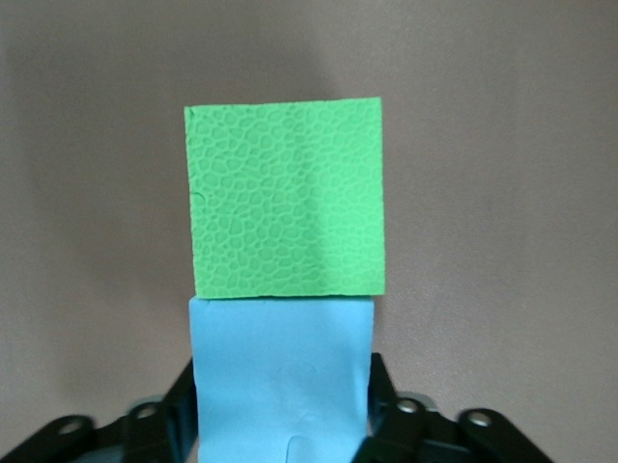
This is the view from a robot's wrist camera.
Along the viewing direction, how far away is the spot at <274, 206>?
4.4 in
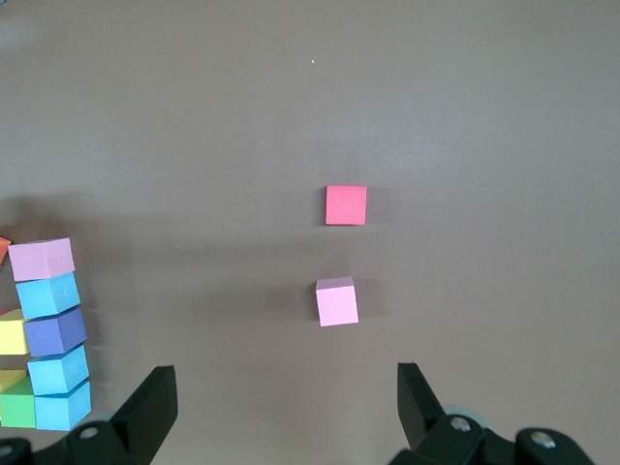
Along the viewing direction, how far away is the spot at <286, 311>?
25.9 in
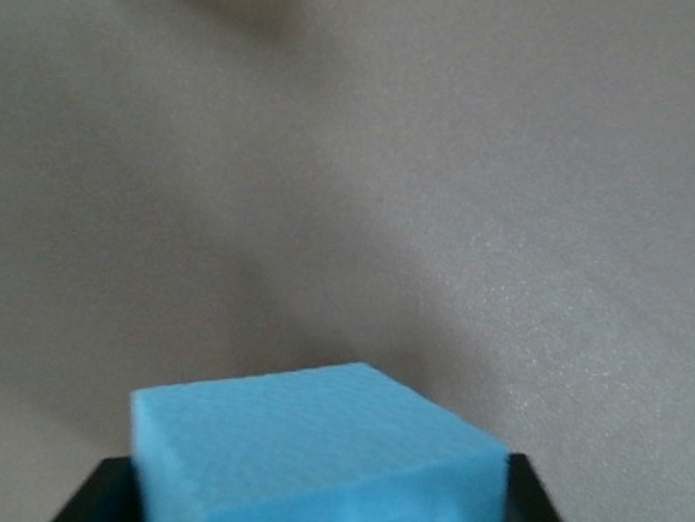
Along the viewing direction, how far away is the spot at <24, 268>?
6.8 in
